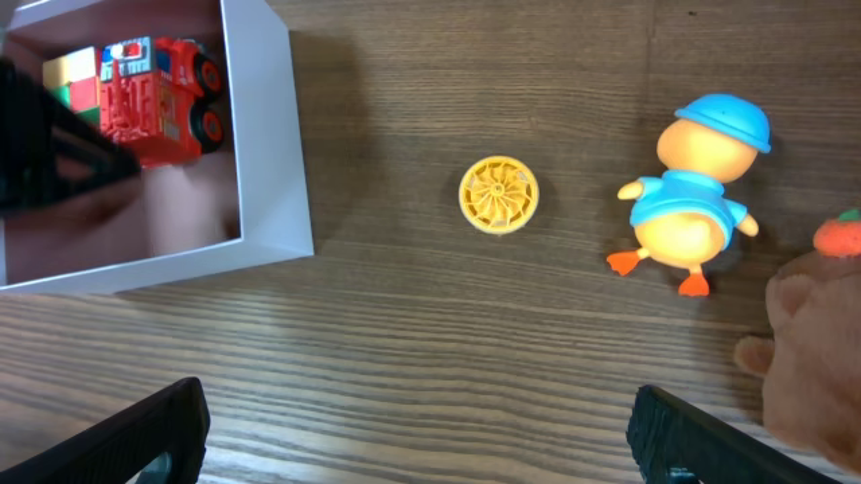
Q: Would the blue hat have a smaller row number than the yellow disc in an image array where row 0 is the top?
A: yes
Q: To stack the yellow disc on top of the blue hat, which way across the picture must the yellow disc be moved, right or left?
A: right
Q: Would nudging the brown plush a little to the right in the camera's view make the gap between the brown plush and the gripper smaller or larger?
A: larger
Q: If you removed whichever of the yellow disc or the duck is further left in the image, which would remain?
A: the duck
